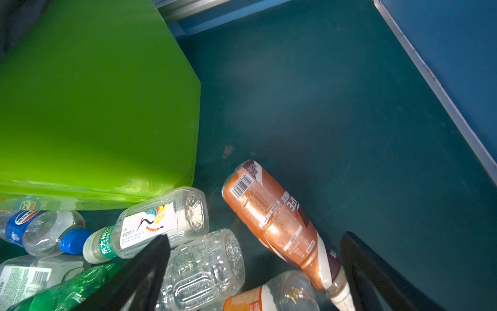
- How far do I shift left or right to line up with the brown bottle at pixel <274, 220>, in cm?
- right by 2.8 cm
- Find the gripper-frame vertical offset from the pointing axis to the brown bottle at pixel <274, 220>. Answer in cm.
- down by 5.5 cm
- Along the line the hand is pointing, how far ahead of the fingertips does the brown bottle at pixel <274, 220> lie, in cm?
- 6.0 cm
